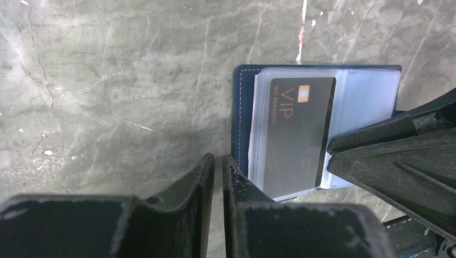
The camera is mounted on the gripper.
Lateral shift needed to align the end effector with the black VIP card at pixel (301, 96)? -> 54mm to the right
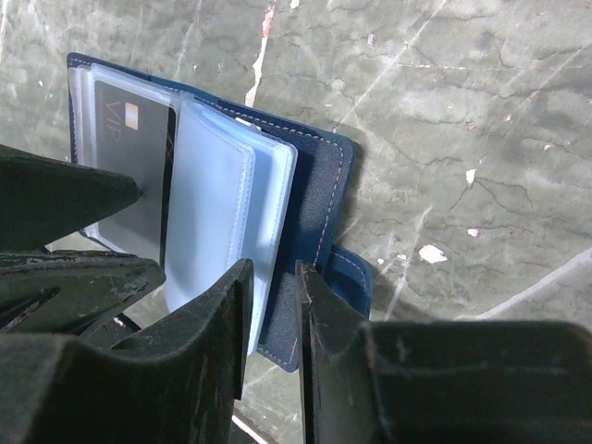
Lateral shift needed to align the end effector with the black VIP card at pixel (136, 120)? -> 65mm to the left
